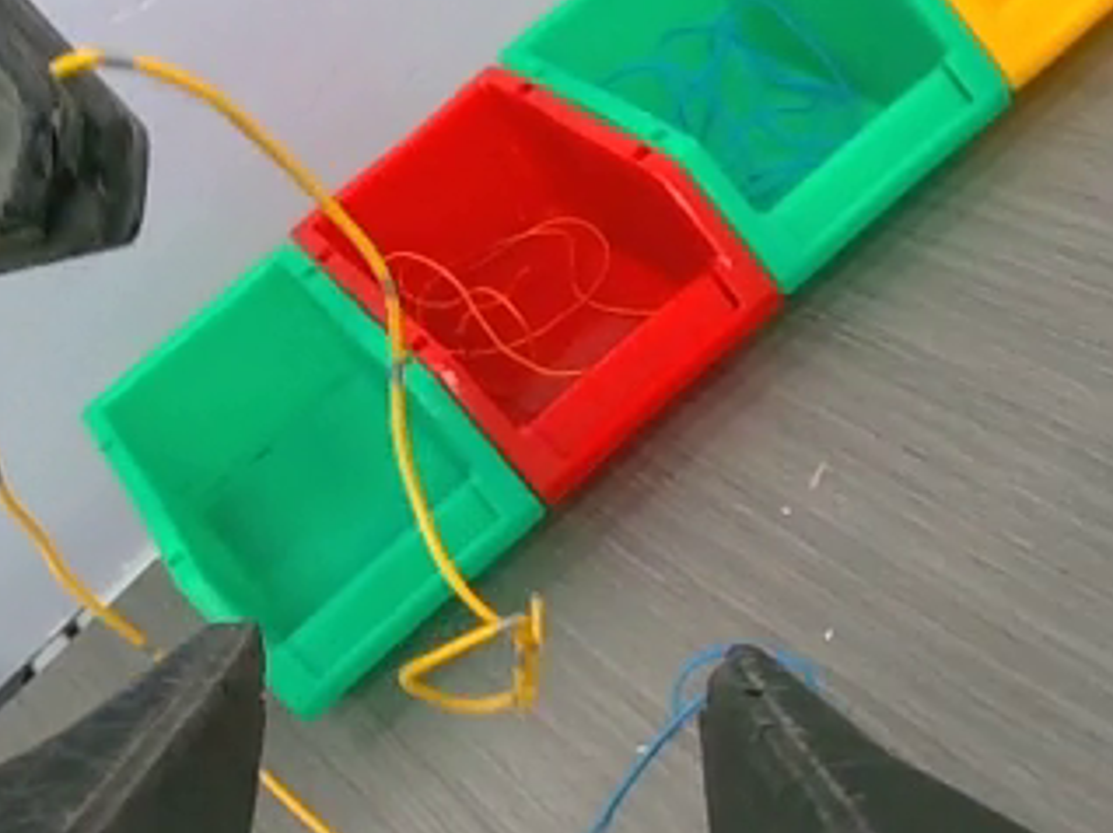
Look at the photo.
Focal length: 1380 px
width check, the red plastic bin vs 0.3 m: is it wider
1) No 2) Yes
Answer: 1)
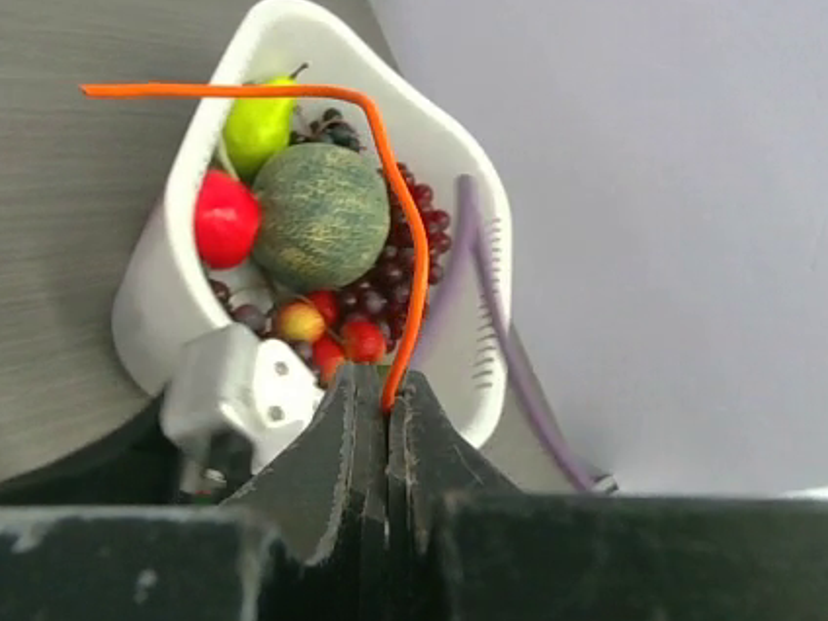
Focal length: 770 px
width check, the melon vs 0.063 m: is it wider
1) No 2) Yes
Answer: 2)
